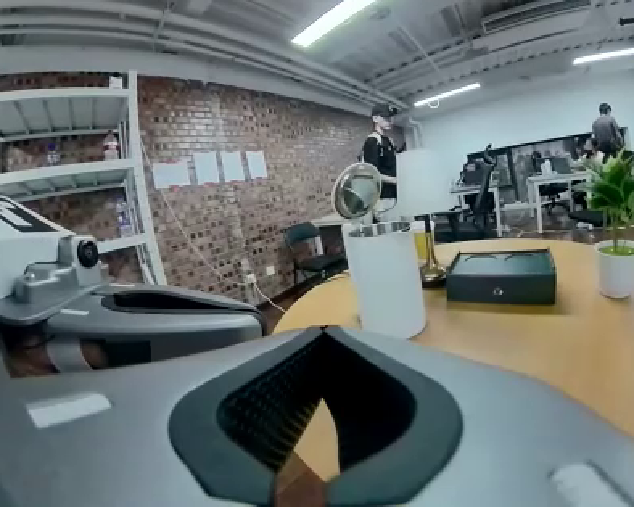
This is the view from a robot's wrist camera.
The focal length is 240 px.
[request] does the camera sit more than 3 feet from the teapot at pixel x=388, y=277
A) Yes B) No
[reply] B
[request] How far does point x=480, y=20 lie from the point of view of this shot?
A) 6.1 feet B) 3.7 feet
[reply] A
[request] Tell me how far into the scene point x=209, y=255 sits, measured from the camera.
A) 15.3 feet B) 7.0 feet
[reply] B
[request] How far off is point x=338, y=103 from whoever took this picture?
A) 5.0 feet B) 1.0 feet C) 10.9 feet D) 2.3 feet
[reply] C
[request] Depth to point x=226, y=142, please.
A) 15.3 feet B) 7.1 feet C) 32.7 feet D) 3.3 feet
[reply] B
